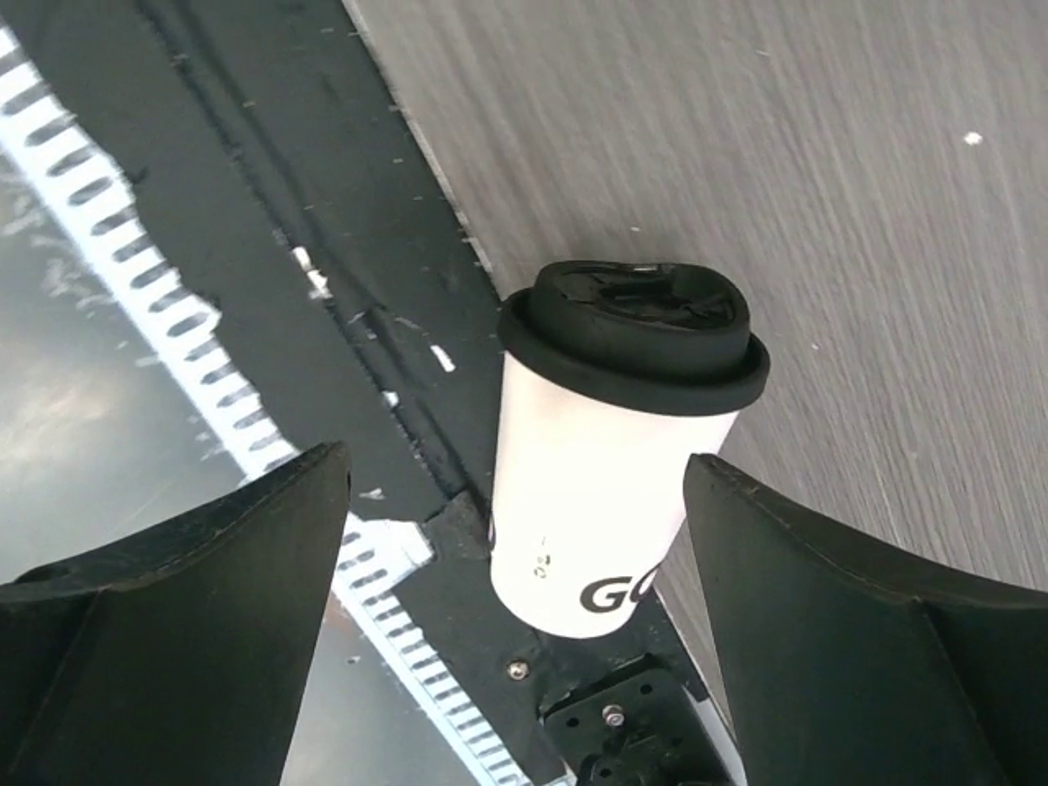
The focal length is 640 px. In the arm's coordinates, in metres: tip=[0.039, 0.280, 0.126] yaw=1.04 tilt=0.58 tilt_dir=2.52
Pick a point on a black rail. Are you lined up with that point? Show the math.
Black rail: pixel (246, 148)
Spot straight below the gripper: (507, 395)
Gap right in the picture: about -0.092 m
Gap up in the picture: about 0.077 m
Picture right, in the arm's axes = (cos(yaw), sin(yaw)) = (cos(1.04), sin(1.04)) = (0.506, 0.862)
Picture up, in the arm's axes = (-sin(yaw), cos(yaw)) = (-0.862, 0.506)
Move = gap right * picture right + gap up * picture up = -0.092 * (0.506, 0.862) + 0.077 * (-0.862, 0.506) = (-0.113, -0.040) m
New position = tip + move = (0.039, 0.280) + (-0.113, -0.040) = (-0.074, 0.240) m
Distance to move = sqrt((-0.113)^2 + (-0.040)^2) = 0.120 m
Lined up (within 0.02 m)? 0.120 >= 0.02, so no
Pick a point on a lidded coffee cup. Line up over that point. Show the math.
Lidded coffee cup: pixel (613, 492)
Spot straight below the gripper: (507, 395)
Gap right in the picture: about 0.033 m
Gap up in the picture: about -0.026 m
Picture right, in the arm's axes = (cos(yaw), sin(yaw)) = (cos(1.04), sin(1.04)) = (0.506, 0.862)
Picture up, in the arm's axes = (-sin(yaw), cos(yaw)) = (-0.862, 0.506)
Move = gap right * picture right + gap up * picture up = 0.033 * (0.506, 0.862) + (-0.026) * (-0.862, 0.506) = (0.039, 0.015) m
New position = tip + move = (0.039, 0.280) + (0.039, 0.015) = (0.078, 0.295) m
Distance to move = sqrt(0.039^2 + 0.015^2) = 0.042 m
Lined up to begin with (within 0.02 m)? 0.042 >= 0.02, so no
